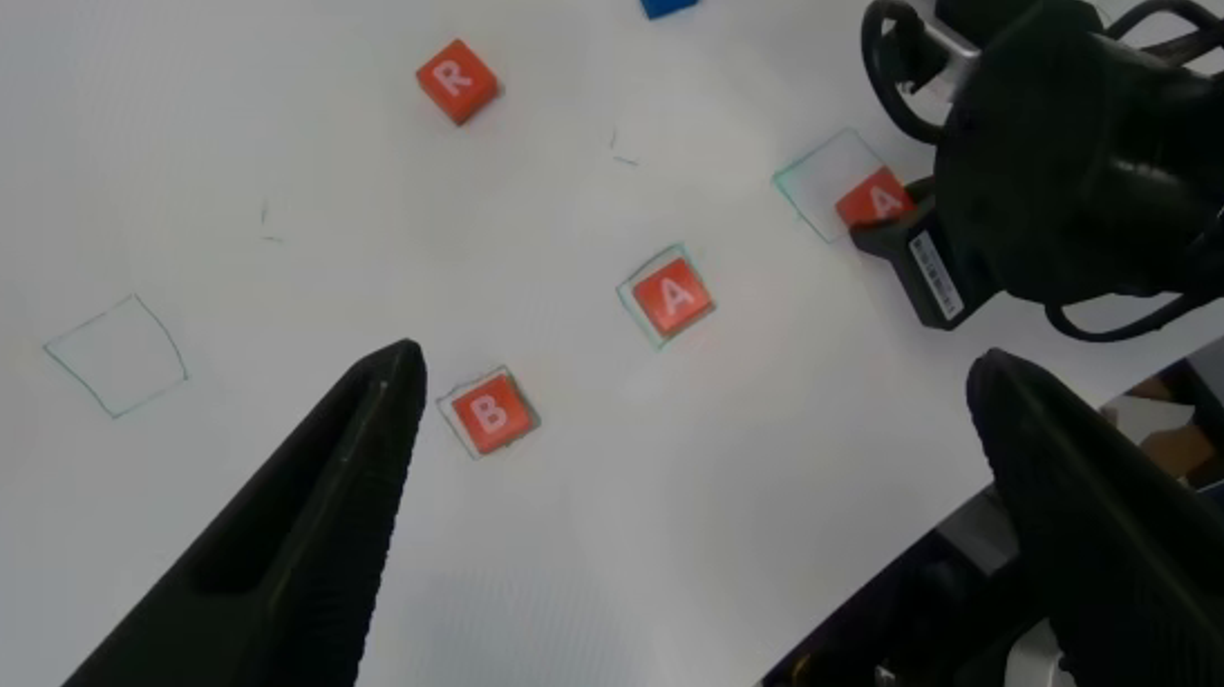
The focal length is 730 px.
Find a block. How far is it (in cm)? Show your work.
Location: (457, 81)
Edges: (435, 102), (480, 62)
Size in pixels = sqrt((480 - 435)**2 + (102 - 62)**2) = 60 px
True size ~ 3.1 cm
Depth = focal length * true size / size in pixels = 730 * 3.1 / 60 = 37.7 cm
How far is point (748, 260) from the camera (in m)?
0.39
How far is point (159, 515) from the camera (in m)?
0.35
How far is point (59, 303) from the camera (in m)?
0.35
